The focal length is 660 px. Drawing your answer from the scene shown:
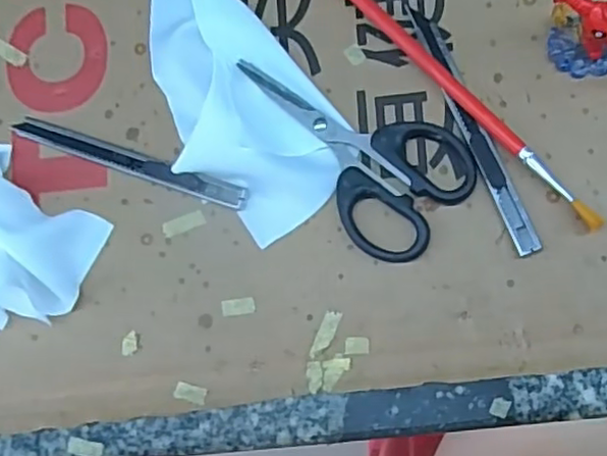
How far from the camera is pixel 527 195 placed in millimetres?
300

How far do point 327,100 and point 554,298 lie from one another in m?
0.146

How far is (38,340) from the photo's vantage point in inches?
13.59

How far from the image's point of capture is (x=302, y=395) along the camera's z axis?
321mm

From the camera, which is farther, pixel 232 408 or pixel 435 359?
pixel 232 408

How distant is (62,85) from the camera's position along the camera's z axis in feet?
1.216

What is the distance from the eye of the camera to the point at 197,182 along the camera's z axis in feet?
1.095

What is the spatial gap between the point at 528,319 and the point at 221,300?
0.147 metres

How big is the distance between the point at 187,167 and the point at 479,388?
0.175 meters

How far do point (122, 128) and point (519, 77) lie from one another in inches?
7.90

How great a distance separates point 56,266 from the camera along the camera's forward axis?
33.8 centimetres

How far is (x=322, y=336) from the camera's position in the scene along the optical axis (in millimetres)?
313

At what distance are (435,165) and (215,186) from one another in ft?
0.352

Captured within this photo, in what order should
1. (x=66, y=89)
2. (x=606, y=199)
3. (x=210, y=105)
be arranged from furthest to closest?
(x=66, y=89) > (x=210, y=105) > (x=606, y=199)

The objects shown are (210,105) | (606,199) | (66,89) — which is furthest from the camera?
(66,89)

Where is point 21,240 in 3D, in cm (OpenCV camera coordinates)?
(-12.9, 0.7, 33.3)

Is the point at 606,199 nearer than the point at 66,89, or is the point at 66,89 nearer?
the point at 606,199

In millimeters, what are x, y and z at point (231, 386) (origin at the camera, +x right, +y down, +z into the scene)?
(-33, 76, 321)

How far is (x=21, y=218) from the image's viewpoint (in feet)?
1.100

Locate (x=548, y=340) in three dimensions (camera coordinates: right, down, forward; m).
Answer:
(0.113, 0.052, 0.290)

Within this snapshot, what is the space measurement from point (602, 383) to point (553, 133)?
120 millimetres

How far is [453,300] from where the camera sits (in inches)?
11.85

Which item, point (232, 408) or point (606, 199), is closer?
point (606, 199)
